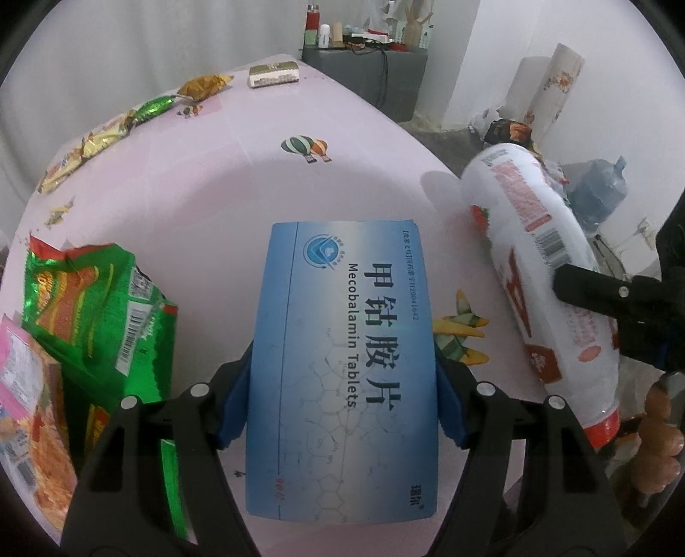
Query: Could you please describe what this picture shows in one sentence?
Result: A black gripper holds a blue and white medicine box over a pale pink table with shiny snack packets on the left and a white container with a red cap on the right.
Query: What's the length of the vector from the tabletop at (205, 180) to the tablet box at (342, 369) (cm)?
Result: 18.9 cm
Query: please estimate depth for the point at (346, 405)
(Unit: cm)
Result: 8.4 cm
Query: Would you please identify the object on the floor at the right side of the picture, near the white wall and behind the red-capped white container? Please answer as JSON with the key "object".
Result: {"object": "clear blue plastic water bottle"}
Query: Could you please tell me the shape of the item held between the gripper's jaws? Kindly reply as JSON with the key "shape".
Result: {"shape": "rectangular box"}
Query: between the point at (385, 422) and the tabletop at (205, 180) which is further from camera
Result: the tabletop at (205, 180)
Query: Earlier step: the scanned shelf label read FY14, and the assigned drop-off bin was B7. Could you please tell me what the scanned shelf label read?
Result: It read FY14.
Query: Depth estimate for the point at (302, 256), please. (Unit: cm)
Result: 11.5 cm
